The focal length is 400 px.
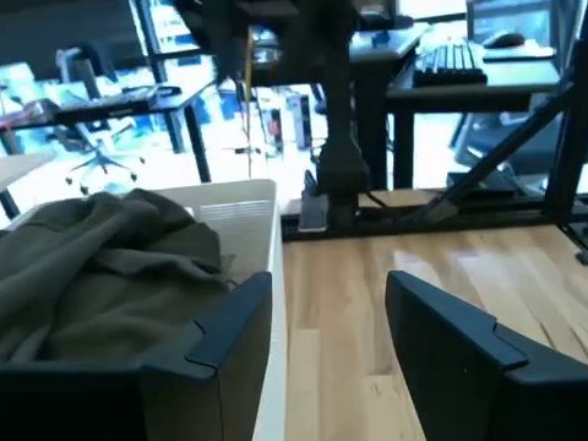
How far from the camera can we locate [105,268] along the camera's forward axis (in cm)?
28.7

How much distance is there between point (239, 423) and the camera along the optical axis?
0.237 feet

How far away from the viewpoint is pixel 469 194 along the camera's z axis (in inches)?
32.01

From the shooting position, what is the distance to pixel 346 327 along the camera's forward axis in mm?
556

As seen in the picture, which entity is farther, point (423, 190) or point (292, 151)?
point (292, 151)

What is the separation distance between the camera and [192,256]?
32.9 centimetres

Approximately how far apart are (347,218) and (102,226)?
0.51 meters

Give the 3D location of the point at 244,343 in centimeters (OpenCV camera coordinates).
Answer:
(-0.9, 2.3, 7.4)

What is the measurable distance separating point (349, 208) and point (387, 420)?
1.279 feet

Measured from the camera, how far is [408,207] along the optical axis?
807 mm

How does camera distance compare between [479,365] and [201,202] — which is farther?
[201,202]

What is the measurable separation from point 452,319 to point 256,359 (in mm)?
41

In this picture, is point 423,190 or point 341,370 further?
point 423,190

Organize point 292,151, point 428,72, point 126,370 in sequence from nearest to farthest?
point 126,370 → point 428,72 → point 292,151

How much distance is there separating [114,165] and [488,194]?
332.4cm

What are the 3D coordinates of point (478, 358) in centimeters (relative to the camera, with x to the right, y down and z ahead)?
(2.9, 2.2, 6.2)

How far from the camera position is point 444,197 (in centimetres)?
73.4

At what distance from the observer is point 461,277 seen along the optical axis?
627mm

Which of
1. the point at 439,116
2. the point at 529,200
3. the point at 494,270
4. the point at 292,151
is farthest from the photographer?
the point at 292,151

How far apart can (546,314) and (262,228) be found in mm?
403

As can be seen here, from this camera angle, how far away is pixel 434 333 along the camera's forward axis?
0.251 ft

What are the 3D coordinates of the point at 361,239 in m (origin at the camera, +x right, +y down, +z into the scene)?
(0.128, 0.036, 0.756)
